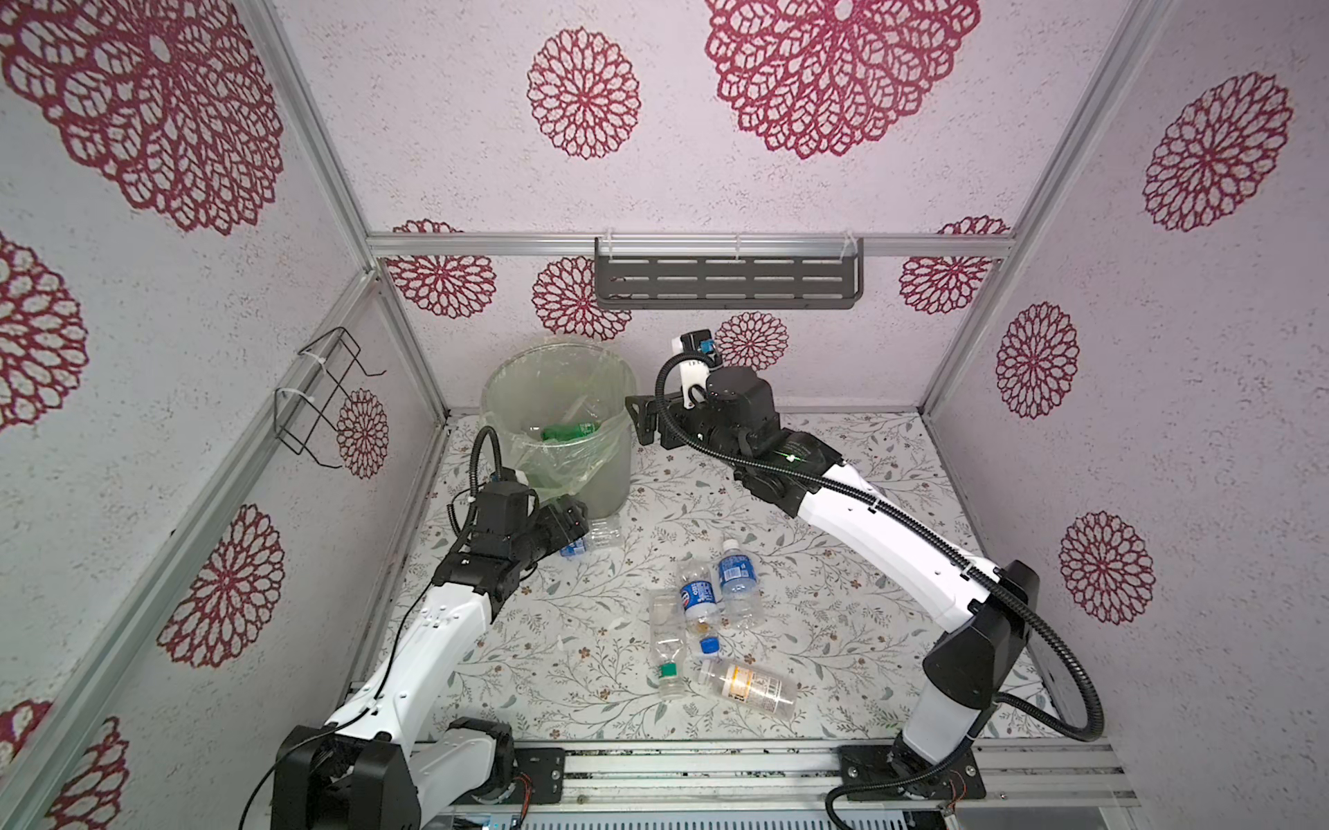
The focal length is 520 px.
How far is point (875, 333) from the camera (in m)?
1.128
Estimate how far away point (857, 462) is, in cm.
114.5
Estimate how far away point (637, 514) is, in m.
1.055
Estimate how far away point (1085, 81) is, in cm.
76.8
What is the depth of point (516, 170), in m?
0.864
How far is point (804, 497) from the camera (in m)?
0.525
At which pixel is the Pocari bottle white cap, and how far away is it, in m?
(738, 590), 0.878 m
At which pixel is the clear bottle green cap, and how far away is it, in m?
(664, 609), 0.914 m
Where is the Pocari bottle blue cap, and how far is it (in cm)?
(697, 587), 88.8 cm
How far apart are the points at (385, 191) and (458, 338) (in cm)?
30.6
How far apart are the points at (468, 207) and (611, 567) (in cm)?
69.7
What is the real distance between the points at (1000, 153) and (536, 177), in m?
0.770
